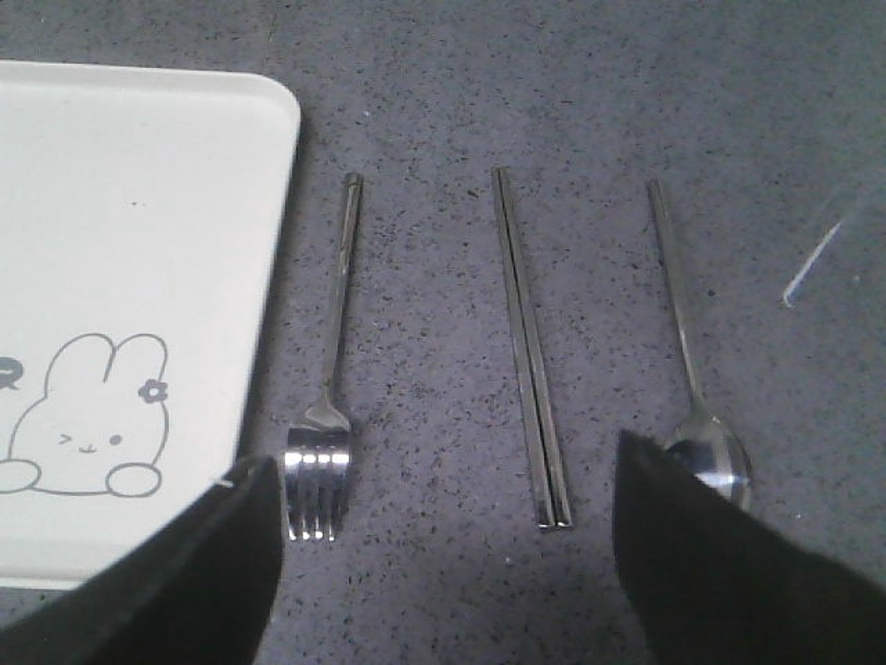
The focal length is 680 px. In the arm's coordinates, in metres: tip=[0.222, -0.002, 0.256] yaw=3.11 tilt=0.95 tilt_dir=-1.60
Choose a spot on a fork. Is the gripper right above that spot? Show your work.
Fork: pixel (319, 444)
Spot straight below the gripper: (458, 644)
Error right in the picture ~ -0.054 m
Error up in the picture ~ 0.072 m
Picture right, in the arm's axes = (cos(yaw), sin(yaw)) = (cos(3.11), sin(3.11)) = (-1.000, 0.032)
Picture up, in the arm's axes = (-sin(yaw), cos(yaw)) = (-0.032, -1.000)
Move = error right * picture right + error up * picture up = -0.054 * (-1.000, 0.032) + 0.072 * (-0.032, -1.000) = (0.052, -0.074) m
Target = tip + move = (0.222, -0.002) + (0.052, -0.074) = (0.274, -0.076) m
Length of the move = sqrt(0.052**2 + (-0.074)**2) = 0.090 m
Lined up (within 0.02 m)? 0.090 >= 0.02, so no
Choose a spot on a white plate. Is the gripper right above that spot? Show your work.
White plate: pixel (146, 176)
Spot straight below the gripper: (458, 644)
Error right in the picture ~ -0.153 m
Error up in the picture ~ 0.215 m
Picture right, in the arm's axes = (cos(yaw), sin(yaw)) = (cos(3.11), sin(3.11)) = (-1.000, 0.032)
Picture up, in the arm's axes = (-sin(yaw), cos(yaw)) = (-0.032, -1.000)
Move = error right * picture right + error up * picture up = -0.153 * (-1.000, 0.032) + 0.215 * (-0.032, -1.000) = (0.146, -0.220) m
Target = tip + move = (0.222, -0.002) + (0.146, -0.220) = (0.368, -0.222) m
Length of the move = sqrt(0.146**2 + (-0.220)**2) = 0.264 m
Lined up (within 0.02 m)? 0.264 >= 0.02, so no
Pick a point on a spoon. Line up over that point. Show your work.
Spoon: pixel (702, 444)
Spot straight below the gripper: (458, 644)
Error right in the picture ~ 0.103 m
Error up in the picture ~ 0.073 m
Picture right, in the arm's axes = (cos(yaw), sin(yaw)) = (cos(3.11), sin(3.11)) = (-1.000, 0.032)
Picture up, in the arm's axes = (-sin(yaw), cos(yaw)) = (-0.032, -1.000)
Move = error right * picture right + error up * picture up = 0.103 * (-1.000, 0.032) + 0.073 * (-0.032, -1.000) = (-0.105, -0.070) m
Target = tip + move = (0.222, -0.002) + (-0.105, -0.070) = (0.117, -0.072) m
Length of the move = sqrt((-0.105)**2 + (-0.070)**2) = 0.126 m
Lined up already (within 0.02 m)? 0.126 >= 0.02, so no
